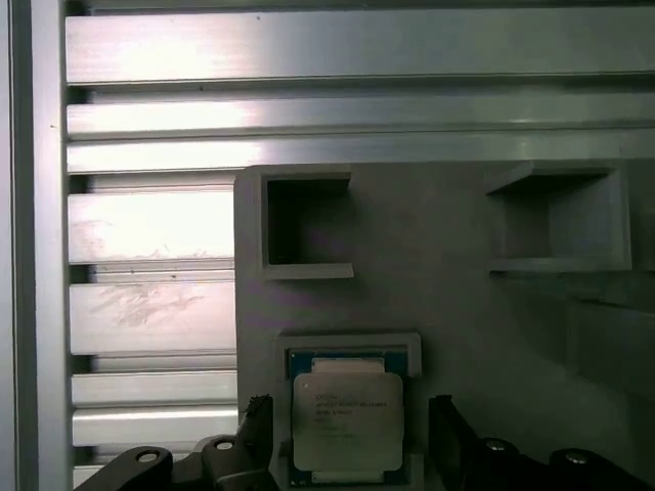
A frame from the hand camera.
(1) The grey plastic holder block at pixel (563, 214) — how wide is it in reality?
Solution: 4.9 cm
